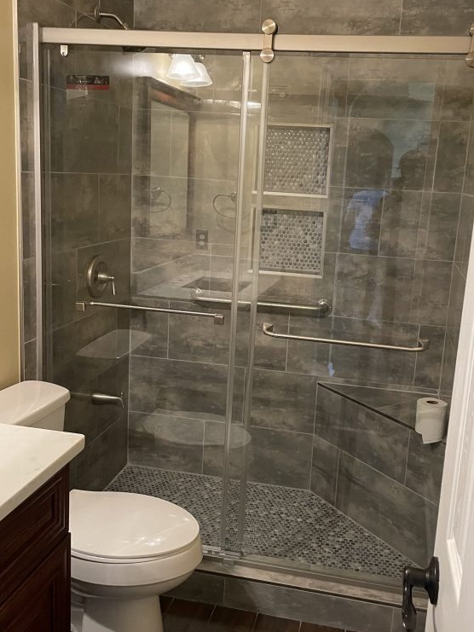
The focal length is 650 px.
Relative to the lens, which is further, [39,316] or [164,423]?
[164,423]

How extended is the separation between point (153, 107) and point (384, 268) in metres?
1.12

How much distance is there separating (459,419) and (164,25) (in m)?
2.66

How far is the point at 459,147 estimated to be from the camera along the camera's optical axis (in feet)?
7.99

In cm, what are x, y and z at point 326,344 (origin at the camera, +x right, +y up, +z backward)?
(38, -12, -276)

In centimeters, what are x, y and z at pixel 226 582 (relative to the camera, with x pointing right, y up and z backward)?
(-4, -99, -242)

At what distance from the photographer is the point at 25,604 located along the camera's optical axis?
1407 millimetres

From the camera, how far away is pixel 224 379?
8.67 ft

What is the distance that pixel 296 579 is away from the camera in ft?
7.83

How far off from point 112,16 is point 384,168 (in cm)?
125

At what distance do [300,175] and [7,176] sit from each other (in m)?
1.11

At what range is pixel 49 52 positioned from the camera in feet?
7.46

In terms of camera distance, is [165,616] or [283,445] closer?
[165,616]

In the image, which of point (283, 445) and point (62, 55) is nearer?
point (62, 55)

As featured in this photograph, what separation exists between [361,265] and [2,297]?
1.39 meters

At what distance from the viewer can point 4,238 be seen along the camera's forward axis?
2.19 meters

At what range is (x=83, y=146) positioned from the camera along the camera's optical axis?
2494 mm

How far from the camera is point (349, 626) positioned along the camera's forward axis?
2338 mm

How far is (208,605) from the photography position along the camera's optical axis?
2435mm

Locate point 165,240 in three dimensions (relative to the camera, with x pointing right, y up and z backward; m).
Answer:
(-0.29, 0.31, -2.65)

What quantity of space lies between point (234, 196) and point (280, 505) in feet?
4.36
